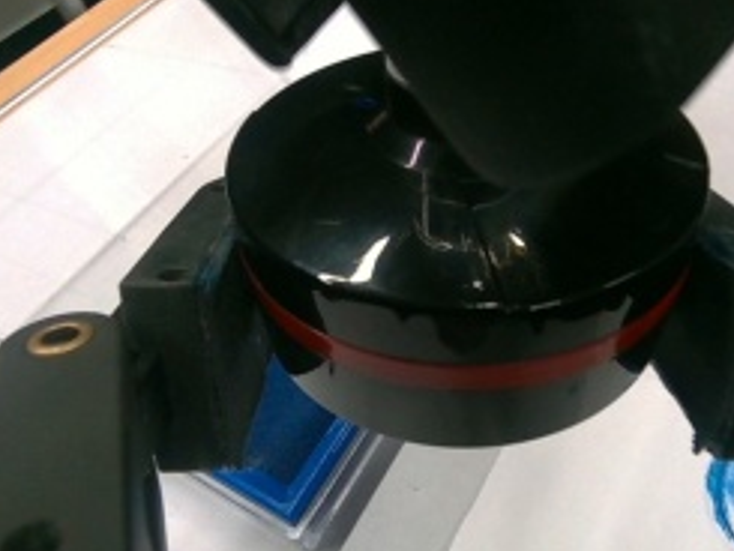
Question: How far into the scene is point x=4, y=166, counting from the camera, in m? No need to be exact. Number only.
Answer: 0.35

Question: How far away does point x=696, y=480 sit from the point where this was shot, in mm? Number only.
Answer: 169

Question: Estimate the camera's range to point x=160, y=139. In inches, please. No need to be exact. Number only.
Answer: 13

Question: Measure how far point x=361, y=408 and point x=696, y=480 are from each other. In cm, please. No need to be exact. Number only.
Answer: 13

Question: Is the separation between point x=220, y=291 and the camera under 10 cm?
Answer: Yes.

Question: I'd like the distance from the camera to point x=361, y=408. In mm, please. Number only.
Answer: 88

